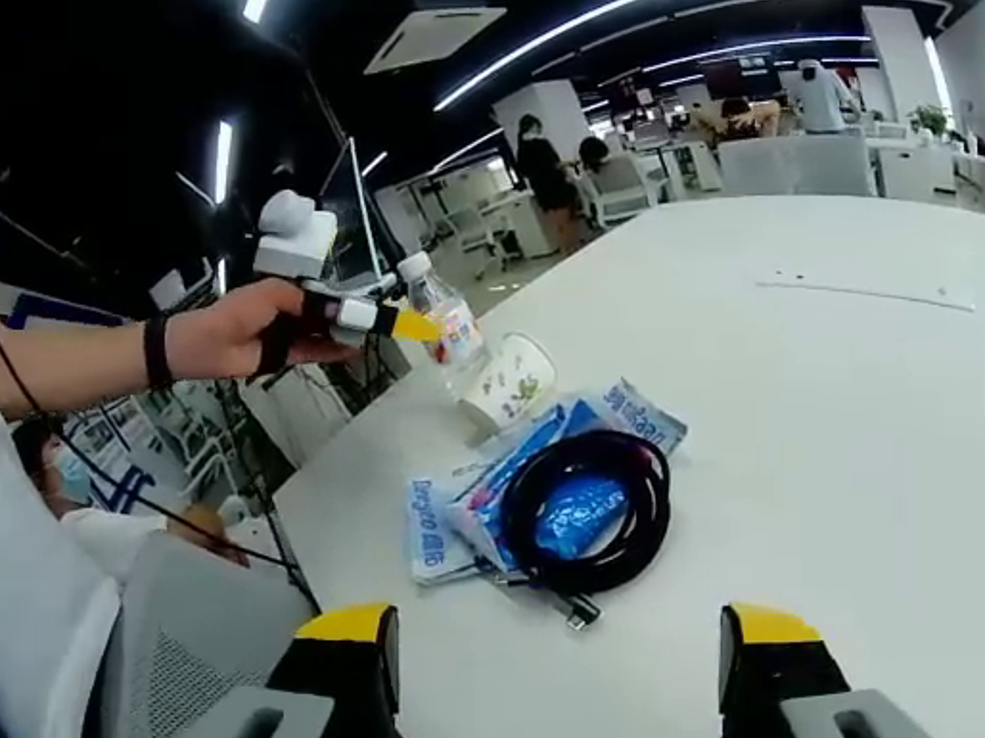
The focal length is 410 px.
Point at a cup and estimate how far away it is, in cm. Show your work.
Position in the image: (518, 374)
Opposite edges: (483, 427), (539, 346)
Size in the image = sqrt((539 - 483)^2 + (427 - 346)^2) = 98 px
Actual size: about 8.8 cm
Distance = focal length * actual size / size in the image = 410 * 8.8 / 98 = 36.8 cm
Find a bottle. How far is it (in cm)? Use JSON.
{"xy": [462, 353], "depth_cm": 39.5}
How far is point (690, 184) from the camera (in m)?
4.639
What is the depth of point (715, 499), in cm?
23.4
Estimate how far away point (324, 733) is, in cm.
5.0
